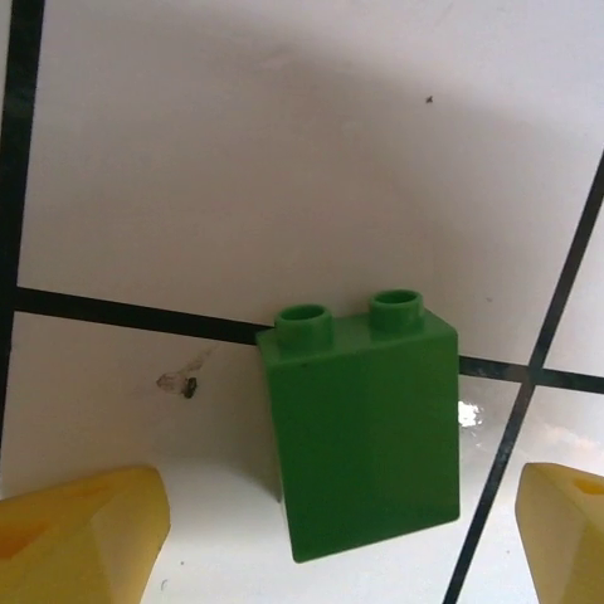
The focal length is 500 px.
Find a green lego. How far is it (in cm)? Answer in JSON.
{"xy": [361, 384], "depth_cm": 8.0}
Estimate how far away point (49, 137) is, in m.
0.072
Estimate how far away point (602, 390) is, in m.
0.112
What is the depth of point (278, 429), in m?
0.078
